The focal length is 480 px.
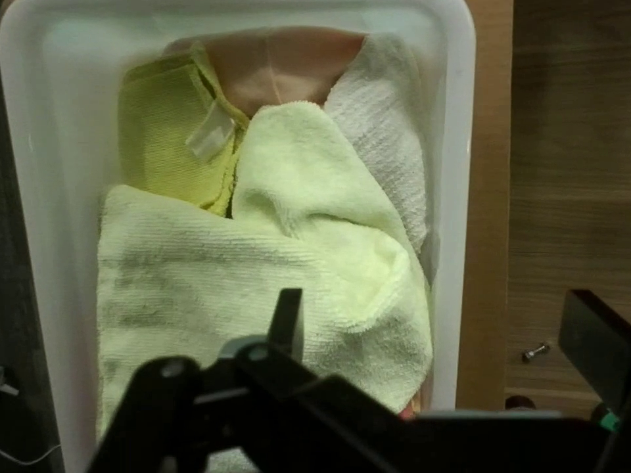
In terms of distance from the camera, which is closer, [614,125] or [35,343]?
[614,125]

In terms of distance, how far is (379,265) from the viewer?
0.258 meters

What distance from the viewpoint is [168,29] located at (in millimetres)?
301

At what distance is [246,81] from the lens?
0.297 metres

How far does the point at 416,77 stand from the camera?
28.4 cm

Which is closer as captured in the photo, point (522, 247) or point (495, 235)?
point (495, 235)

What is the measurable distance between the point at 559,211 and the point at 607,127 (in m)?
0.108

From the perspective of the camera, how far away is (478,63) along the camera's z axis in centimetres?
31.9

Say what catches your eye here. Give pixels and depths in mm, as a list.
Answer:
- peach cloth (288, 62): 289 mm
- white cloth (384, 125): 275 mm
- yellow cloth (167, 138): 327 mm
- pale yellow-green cloth (197, 263): 274 mm

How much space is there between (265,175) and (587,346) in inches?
6.85

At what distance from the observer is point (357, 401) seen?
9.0 cm

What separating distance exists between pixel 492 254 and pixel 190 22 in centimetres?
25.1

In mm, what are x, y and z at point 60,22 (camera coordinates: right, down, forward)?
(-150, -126, 294)

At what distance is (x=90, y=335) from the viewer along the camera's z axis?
36.1 cm

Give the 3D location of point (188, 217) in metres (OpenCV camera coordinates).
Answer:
(-0.069, -0.010, 0.270)

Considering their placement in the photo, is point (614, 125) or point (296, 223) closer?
point (296, 223)

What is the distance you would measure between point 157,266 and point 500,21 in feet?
0.875

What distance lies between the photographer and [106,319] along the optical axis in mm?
307
